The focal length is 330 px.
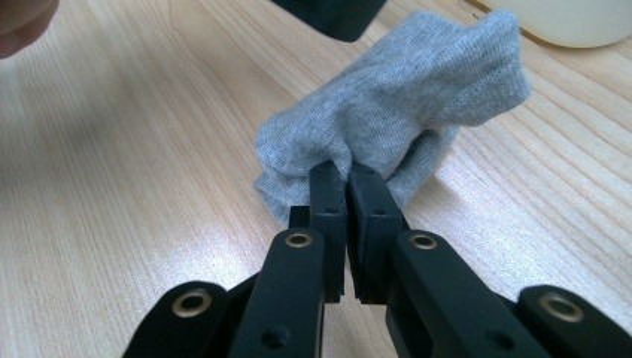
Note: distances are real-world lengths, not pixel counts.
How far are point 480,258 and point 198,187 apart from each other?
0.368 feet

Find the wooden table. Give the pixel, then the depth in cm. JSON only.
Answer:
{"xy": [134, 149], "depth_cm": 15.2}

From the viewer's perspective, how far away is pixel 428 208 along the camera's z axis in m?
0.119

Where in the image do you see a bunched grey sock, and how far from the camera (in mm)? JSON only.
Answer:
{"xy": [403, 105], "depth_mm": 88}

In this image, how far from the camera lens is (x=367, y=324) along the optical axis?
0.350 feet

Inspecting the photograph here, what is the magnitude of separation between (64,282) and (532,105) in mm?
202

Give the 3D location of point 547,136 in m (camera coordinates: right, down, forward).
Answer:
(0.091, -0.016, 0.125)

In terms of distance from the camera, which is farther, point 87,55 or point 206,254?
point 87,55

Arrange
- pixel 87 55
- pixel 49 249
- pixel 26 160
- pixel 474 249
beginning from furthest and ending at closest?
pixel 87 55
pixel 26 160
pixel 49 249
pixel 474 249

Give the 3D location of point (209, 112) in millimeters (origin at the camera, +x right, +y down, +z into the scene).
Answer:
(-51, -32, 155)

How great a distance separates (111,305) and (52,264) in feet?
0.115

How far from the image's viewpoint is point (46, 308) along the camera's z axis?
12.5cm

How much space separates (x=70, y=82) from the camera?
17.9cm

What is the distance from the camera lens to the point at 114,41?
190 millimetres

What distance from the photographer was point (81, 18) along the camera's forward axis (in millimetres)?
204

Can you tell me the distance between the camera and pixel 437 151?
0.359 feet

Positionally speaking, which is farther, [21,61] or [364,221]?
[21,61]

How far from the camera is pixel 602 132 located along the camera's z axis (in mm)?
123

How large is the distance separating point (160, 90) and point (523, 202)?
17.2 centimetres
